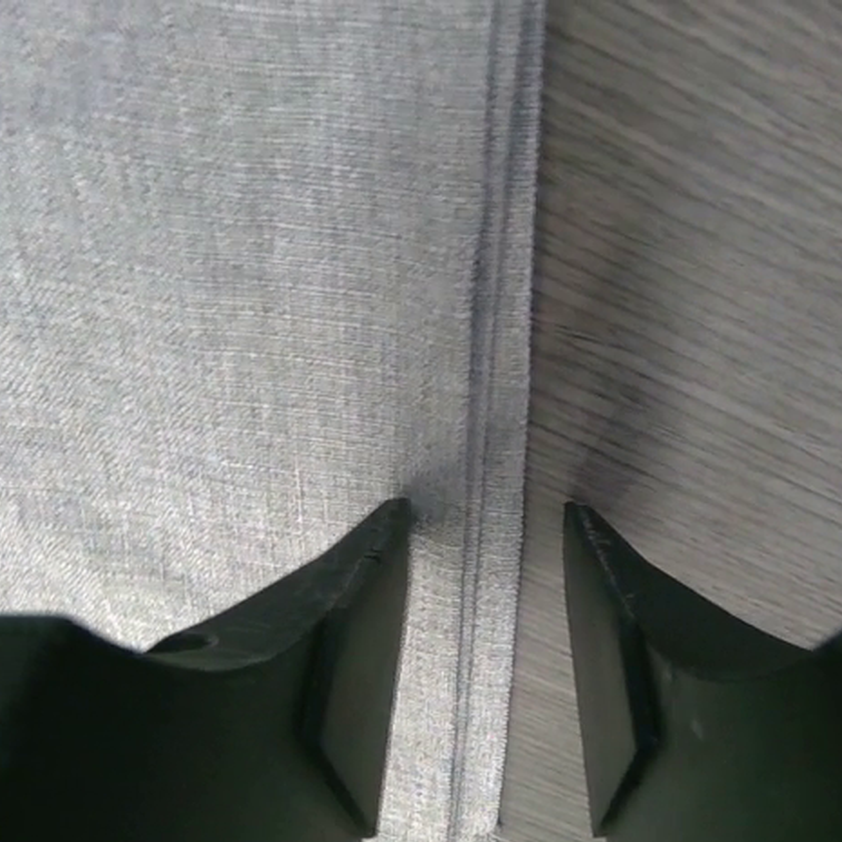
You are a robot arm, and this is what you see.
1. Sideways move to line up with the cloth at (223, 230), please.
4.7 centimeters to the left.
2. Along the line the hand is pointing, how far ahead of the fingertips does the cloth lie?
~2.7 centimeters.
